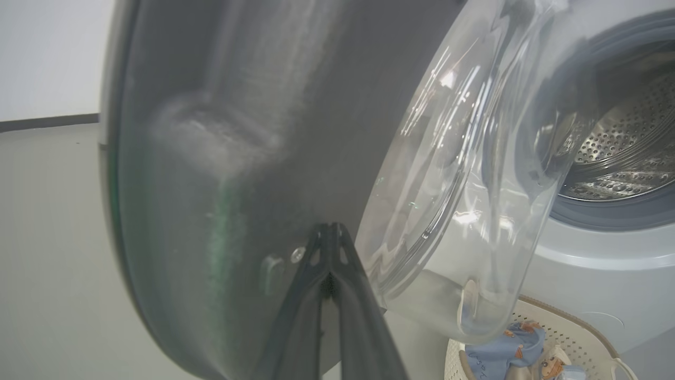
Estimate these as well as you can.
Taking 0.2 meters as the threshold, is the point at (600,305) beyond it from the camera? yes
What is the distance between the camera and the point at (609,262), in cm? Approximately 40.2 centimeters.
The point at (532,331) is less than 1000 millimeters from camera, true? yes
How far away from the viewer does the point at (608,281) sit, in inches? Approximately 16.0 inches.
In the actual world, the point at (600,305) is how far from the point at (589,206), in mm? Approximately 198 millimeters.
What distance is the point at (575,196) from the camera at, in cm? Its depth is about 39.1 centimeters.
